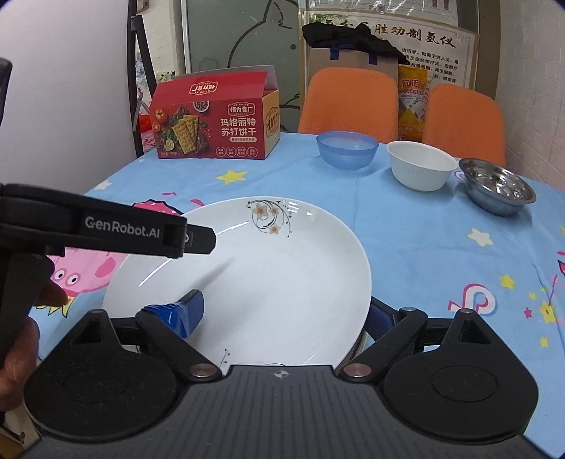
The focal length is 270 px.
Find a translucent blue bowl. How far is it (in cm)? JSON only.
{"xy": [344, 150], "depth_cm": 36.3}
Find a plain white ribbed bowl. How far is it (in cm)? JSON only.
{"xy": [418, 168], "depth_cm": 31.2}
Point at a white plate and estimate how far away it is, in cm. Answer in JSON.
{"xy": [283, 281], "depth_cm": 16.7}
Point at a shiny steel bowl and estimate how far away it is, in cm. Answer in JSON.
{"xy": [503, 184], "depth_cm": 32.0}
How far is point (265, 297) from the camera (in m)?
0.161
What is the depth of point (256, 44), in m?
1.255
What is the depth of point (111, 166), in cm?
61.8
